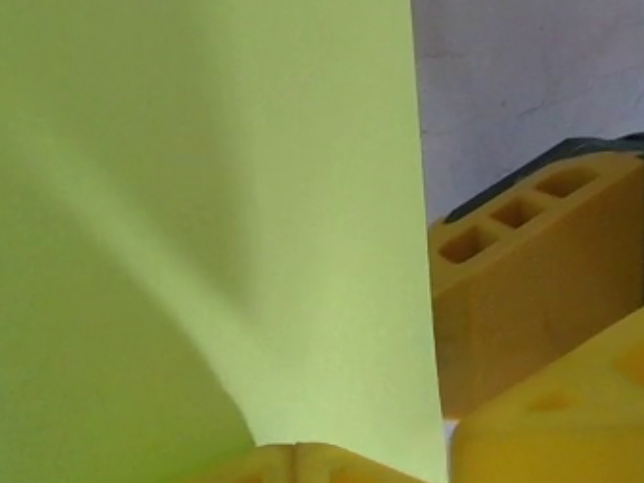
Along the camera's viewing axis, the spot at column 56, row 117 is 8 cm out.
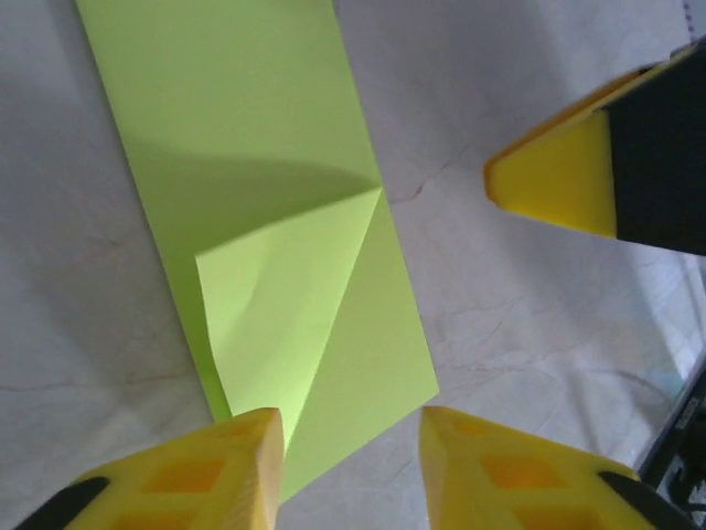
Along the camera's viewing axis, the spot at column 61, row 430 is 11 cm out.
